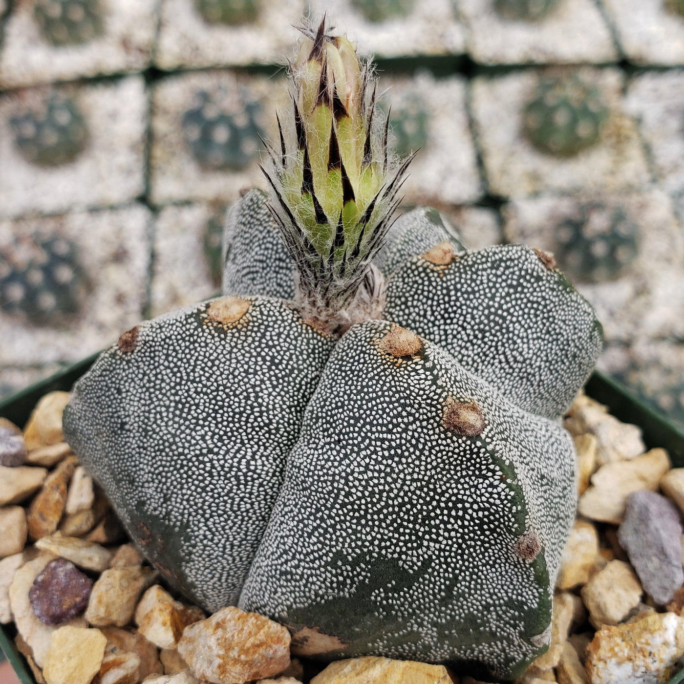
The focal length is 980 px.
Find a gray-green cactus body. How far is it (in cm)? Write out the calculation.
Position in the image: (198, 434)
Endpoints: (165, 576), (230, 299)
Span in the image = sqrt((230 - 165)^2 + (576 - 299)^2) = 285 px
Actual span ≈ 3.4 cm
Distance = focal length * actual span / span in the image = 980 * 3.4 / 285 = 11.7 cm
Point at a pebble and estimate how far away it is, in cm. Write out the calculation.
Position in the image: (26, 612)
Endpoints: (25, 563), (41, 667)
Span in the image = sqrt((41 - 25)^2 + (667 - 563)^2) = 105 px
Actual span ≈ 1.4 cm
Distance = focal length * actual span / span in the image = 980 * 1.4 / 105 = 13.1 cm
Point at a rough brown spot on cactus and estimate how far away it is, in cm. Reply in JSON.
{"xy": [314, 641], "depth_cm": 11.7}
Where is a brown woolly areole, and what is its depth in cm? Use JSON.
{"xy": [227, 310], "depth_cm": 11.7}
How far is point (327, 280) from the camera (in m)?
0.113
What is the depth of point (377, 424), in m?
0.108
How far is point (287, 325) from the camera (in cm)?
11.8
